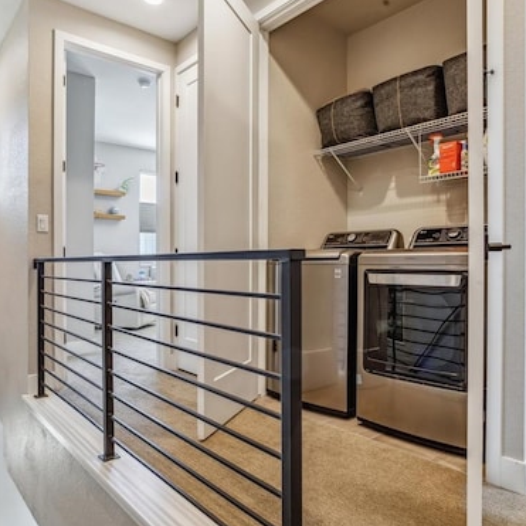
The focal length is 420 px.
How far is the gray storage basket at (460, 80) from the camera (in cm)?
222.3
